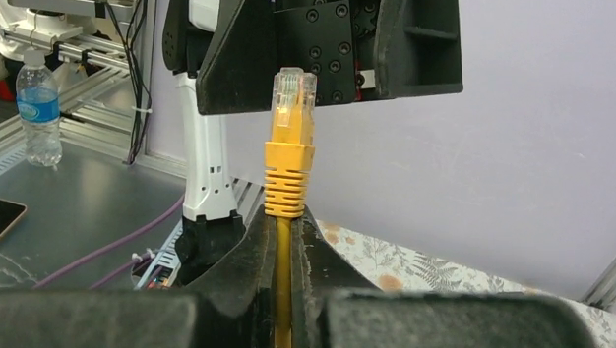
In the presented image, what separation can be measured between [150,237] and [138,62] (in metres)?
0.337

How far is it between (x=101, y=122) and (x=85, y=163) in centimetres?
17.7

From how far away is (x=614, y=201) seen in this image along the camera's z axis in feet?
2.681

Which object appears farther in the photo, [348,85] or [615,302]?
[615,302]

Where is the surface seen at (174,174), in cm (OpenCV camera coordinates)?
(-28.0, 0.1, 87.8)

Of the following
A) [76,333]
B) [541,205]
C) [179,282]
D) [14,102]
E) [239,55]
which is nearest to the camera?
[76,333]

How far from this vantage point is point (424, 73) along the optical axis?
0.620ft

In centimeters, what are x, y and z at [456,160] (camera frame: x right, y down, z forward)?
(28.2, -2.6, 82.7)

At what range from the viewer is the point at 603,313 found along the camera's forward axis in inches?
34.25

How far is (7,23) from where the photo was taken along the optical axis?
1231 millimetres

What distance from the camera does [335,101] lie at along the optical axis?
0.211m

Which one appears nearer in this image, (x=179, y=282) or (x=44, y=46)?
(x=179, y=282)

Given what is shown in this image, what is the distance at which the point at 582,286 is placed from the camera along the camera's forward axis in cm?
92.3

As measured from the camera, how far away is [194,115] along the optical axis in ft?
1.757

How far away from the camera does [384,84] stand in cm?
12.7

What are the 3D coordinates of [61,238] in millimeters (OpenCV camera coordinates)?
(-395, 103, 662)

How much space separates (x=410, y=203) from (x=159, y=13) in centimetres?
61.0

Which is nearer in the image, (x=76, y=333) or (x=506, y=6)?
(x=76, y=333)

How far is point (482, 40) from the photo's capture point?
713 mm

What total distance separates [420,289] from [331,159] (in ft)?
0.973

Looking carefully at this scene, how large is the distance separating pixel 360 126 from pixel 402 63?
2.230ft

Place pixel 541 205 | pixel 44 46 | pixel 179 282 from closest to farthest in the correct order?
1. pixel 179 282
2. pixel 541 205
3. pixel 44 46

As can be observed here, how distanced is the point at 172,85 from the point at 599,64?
75.3 cm
